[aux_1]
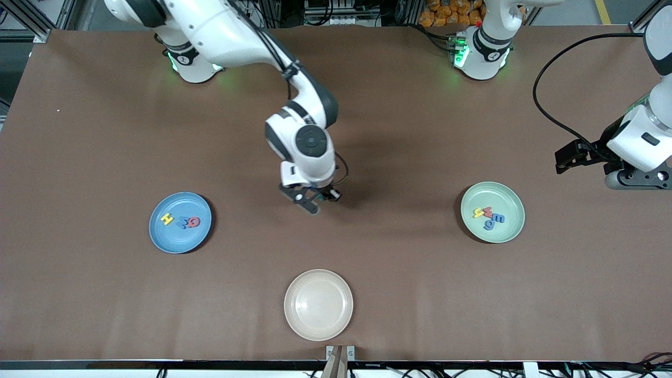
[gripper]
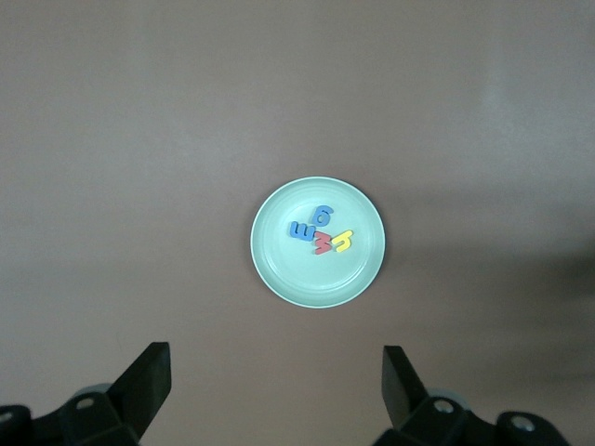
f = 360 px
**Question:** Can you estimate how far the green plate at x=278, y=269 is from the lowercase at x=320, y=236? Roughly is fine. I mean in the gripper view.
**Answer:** The Euclidean distance from the lowercase at x=320, y=236 to the green plate at x=278, y=269 measures 84 mm.

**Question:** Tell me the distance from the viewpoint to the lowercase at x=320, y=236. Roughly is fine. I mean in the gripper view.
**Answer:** Seen from the camera, the lowercase at x=320, y=236 lies at a depth of 553 mm.

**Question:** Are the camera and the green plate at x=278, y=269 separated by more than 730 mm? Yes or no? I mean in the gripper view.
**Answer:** no

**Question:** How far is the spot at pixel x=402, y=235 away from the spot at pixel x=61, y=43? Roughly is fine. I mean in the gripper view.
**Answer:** Going straight from the spot at pixel x=402, y=235 to the spot at pixel x=61, y=43 covers 592 mm.

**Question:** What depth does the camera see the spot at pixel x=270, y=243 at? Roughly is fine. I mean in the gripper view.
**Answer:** The spot at pixel x=270, y=243 has a depth from the camera of 559 mm.

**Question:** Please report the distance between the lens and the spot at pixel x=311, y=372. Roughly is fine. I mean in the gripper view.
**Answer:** The depth of the spot at pixel x=311, y=372 is 595 mm.

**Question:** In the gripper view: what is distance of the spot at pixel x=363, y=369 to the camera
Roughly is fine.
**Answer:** The camera is separated from the spot at pixel x=363, y=369 by 589 mm.

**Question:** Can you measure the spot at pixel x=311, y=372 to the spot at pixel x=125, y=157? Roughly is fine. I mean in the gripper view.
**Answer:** The direct distance between the spot at pixel x=311, y=372 and the spot at pixel x=125, y=157 works out to 457 mm.

